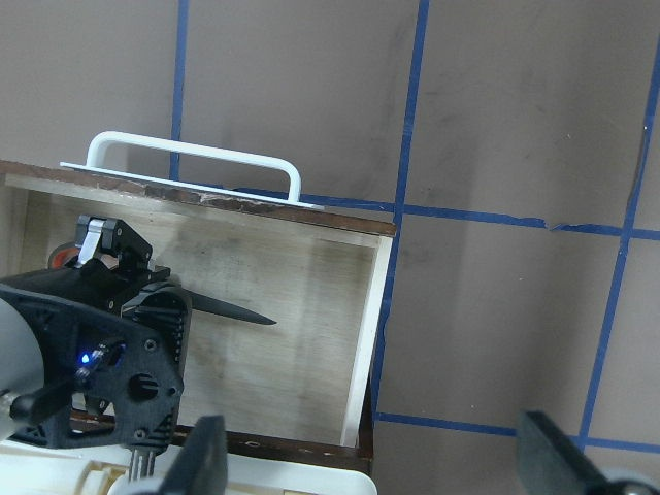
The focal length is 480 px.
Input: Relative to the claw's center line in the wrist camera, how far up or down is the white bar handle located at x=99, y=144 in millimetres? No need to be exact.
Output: up by 118 mm
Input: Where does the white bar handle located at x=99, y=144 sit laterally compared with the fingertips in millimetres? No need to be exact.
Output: left by 192 mm
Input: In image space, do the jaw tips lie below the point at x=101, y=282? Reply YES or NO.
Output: YES
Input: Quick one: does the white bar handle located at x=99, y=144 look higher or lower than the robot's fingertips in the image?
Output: higher
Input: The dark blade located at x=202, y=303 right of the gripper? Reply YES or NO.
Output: NO
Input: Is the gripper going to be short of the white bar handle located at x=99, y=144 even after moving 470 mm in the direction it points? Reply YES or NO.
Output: NO
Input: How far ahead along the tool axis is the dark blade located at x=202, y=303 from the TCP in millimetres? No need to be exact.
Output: about 238 mm
